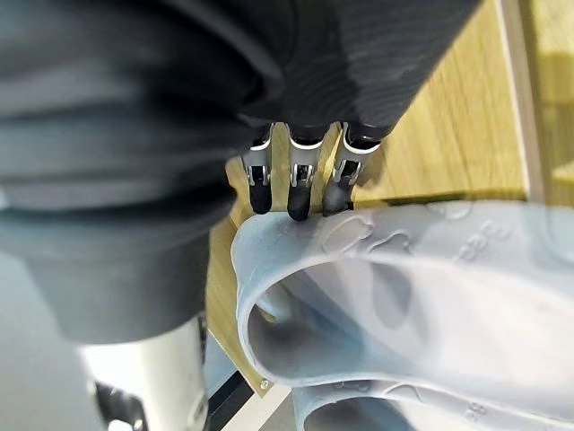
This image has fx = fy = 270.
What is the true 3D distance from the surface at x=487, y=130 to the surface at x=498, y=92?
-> 1.3 centimetres
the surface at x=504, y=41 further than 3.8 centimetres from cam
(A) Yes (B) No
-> (A)
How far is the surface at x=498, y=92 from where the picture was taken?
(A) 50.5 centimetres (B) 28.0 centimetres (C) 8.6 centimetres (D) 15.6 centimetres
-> (C)
